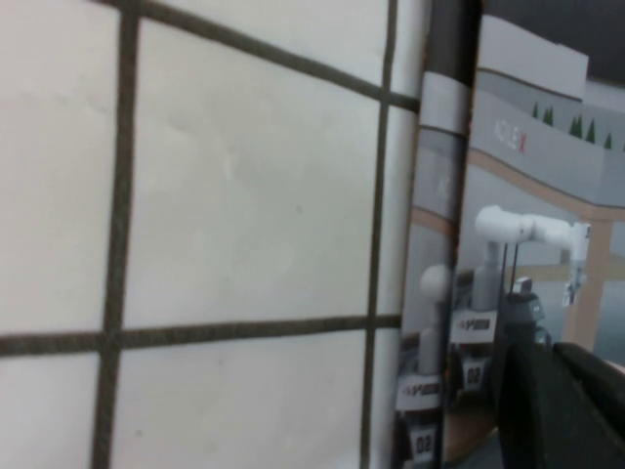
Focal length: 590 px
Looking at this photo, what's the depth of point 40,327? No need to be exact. 116 mm
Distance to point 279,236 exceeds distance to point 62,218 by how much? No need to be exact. 34 mm
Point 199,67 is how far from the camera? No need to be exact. 132 mm
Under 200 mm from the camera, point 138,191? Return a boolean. True
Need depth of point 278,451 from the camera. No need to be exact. 158 mm
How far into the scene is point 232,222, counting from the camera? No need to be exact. 141 mm
